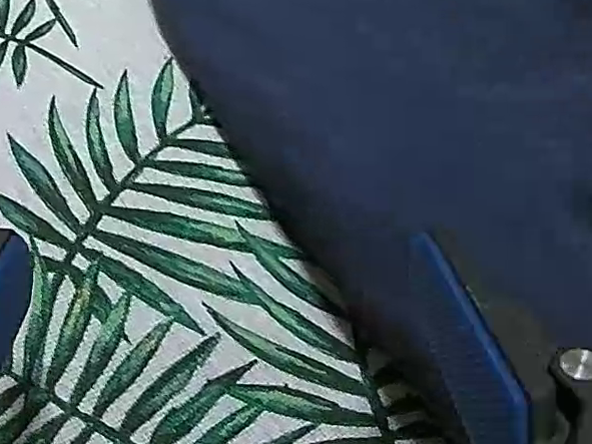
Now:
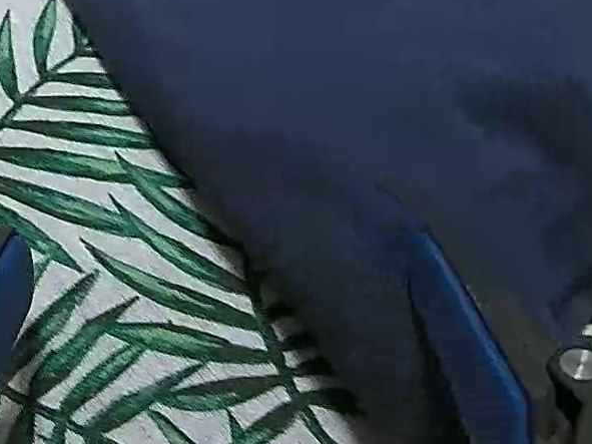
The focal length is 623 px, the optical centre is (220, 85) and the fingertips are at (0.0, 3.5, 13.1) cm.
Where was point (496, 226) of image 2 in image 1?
[572, 304]
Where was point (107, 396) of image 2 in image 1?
out of view
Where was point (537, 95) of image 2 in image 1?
out of view
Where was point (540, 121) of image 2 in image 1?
out of view
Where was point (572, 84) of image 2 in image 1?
out of view
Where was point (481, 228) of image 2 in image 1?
[558, 304]
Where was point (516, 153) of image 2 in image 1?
out of view
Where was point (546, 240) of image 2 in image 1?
out of view
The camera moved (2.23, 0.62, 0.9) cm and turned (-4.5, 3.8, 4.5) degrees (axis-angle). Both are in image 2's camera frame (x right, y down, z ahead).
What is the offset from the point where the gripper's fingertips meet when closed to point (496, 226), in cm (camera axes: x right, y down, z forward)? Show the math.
Same point in image 1: (572, 304)
Lens distortion: too large to triangulate
Estimated depth ≈ 13.7 cm
Right of the camera ≈ 6.7 cm
Down from the camera ≈ 3.4 cm
Offset = (right, down, depth) − fingertips = (6.7, 3.4, 13.7) − (0.0, 3.5, 13.1) = (6.7, -0.1, 0.6) cm
If I closed now, would that point be between the fingertips? no
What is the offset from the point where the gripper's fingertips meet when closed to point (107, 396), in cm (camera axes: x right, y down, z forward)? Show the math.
Same point in image 1: out of view, so can't triangulate
Estimated depth ≈ 11.5 cm
Right of the camera ≈ -2.3 cm
Down from the camera ≈ 6.4 cm
Offset = (right, down, depth) − fingertips = (-2.3, 6.4, 11.5) − (0.0, 3.5, 13.1) = (-2.3, 2.9, -1.6) cm
If I closed now, would that point be between the fingertips? no
